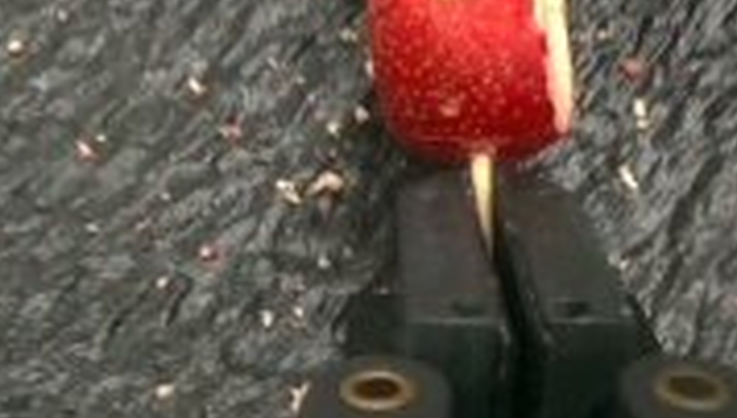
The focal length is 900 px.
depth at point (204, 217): 12.4 centimetres
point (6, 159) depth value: 12.0 centimetres
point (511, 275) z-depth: 8.8 centimetres
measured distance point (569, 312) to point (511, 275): 1.0 centimetres
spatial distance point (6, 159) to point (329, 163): 4.3 centimetres
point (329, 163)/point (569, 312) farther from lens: point (329, 163)
